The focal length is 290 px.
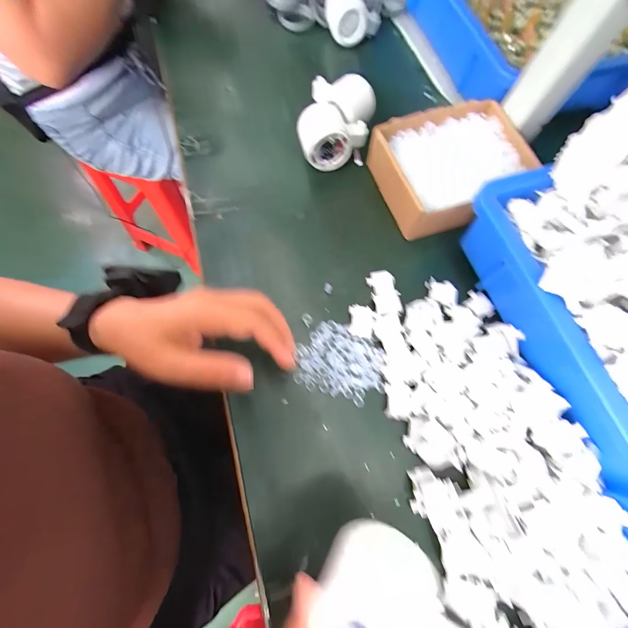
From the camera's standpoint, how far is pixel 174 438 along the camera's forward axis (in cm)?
38.1

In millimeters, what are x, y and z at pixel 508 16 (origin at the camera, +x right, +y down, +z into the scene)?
(313, -478, 461)

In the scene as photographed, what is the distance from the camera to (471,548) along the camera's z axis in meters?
0.23

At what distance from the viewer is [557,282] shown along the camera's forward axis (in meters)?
0.24

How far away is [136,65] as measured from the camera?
21.97 inches

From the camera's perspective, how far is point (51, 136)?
1.990 ft

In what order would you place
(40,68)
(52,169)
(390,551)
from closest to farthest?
(390,551), (40,68), (52,169)

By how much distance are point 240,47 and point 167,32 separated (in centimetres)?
13.1

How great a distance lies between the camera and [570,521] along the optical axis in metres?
0.24

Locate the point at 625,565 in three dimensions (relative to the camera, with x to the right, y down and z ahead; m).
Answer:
(0.260, 0.210, 0.239)

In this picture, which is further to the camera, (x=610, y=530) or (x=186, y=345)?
(x=610, y=530)

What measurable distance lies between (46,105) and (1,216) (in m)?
1.35

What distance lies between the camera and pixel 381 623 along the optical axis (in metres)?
0.14

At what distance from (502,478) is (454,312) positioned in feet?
0.53

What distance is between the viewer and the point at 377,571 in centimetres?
15.5

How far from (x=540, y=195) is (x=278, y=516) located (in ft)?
1.31

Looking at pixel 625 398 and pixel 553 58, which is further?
pixel 553 58

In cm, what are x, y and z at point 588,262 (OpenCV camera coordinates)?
(23.8, -4.5, 24.8)

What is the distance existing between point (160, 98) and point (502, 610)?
917 millimetres

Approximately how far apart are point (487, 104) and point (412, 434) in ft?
1.33

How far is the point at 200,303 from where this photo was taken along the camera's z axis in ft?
0.70

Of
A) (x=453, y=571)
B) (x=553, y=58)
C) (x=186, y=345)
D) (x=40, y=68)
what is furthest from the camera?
(x=40, y=68)

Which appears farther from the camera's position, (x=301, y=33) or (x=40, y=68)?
(x=301, y=33)
